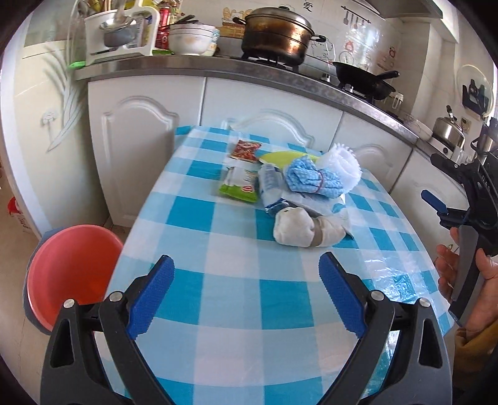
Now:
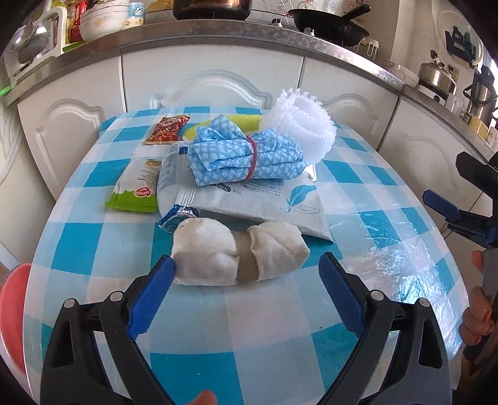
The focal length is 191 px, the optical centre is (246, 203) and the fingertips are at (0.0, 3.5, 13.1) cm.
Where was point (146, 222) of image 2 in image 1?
[248, 207]
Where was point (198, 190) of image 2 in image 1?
[290, 193]
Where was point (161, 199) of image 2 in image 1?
[267, 195]
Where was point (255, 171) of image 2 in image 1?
[320, 189]
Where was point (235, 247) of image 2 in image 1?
[313, 225]
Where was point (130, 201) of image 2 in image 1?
[238, 192]
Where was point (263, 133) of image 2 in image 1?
[325, 169]
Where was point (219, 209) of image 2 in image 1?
[302, 205]
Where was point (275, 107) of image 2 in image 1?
[329, 153]
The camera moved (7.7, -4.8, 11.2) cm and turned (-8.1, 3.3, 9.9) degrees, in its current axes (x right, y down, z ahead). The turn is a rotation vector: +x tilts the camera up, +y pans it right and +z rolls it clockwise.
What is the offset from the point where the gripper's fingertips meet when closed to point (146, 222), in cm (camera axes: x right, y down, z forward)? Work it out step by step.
In image 1: (248, 207)
Lens distortion: too large to triangulate
Estimated depth ≈ 15.7 cm
Right of the camera ≈ -9.1 cm
Down from the camera ≈ 1.7 cm
Offset = (right, down, depth) − fingertips = (-9.1, 1.7, 15.7) − (0.0, 3.5, 13.1) = (-9.1, -1.8, 2.6) cm
Between the fingers? no
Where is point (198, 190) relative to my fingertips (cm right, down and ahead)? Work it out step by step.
In image 1: (290, 193)
Lens distortion: small
Without the rotation = (290, 193) rotated by (8.1, -3.3, -9.9) degrees = (275, 159)
Disparity in x = 275 − 198 = 77 px
Pixels from centre = 275 − 246 = 29 px
Depth = (focal length × move right − pixels from centre × move ahead) / disparity = (191 × 7.7 − 29 × 11.2) / 77 = (1470.7 − 324.8) / 77 = 1145.9 / 77 = 14.9 cm
Right of the camera = (x − centre x) × depth / focal length = (198 − 246) × 14.9 / 191 = -3.7 cm
Down from the camera = (y − centre y) × depth / focal length = (190 − 203) × 14.9 / 191 = -1.0 cm
Offset = (right, down, depth) − fingertips = (-3.7, -1.0, 14.9) − (0.0, 3.5, 13.1) = (-3.7, -4.5, 1.8) cm
Between the fingers? no
